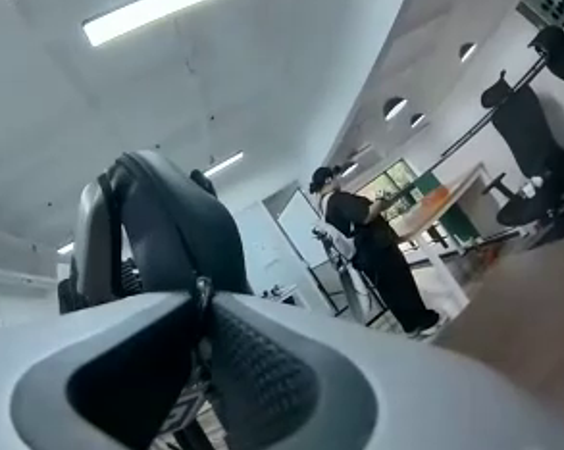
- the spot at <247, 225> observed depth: 5.460 meters
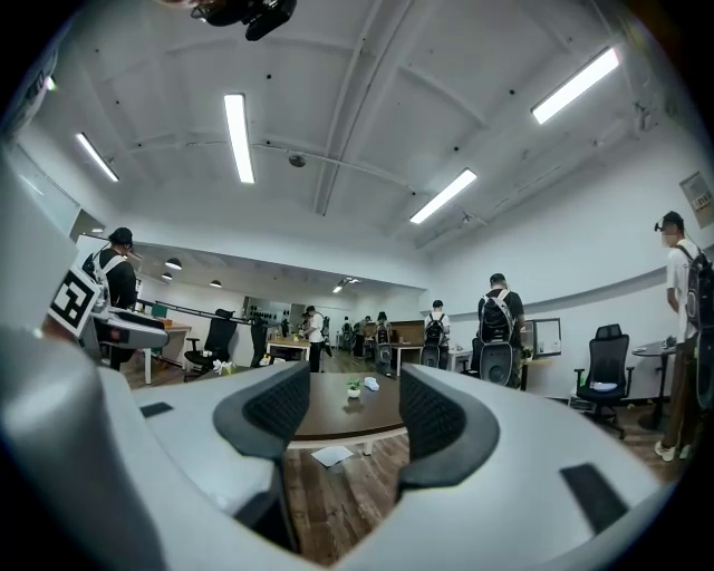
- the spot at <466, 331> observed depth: 2.888 meters
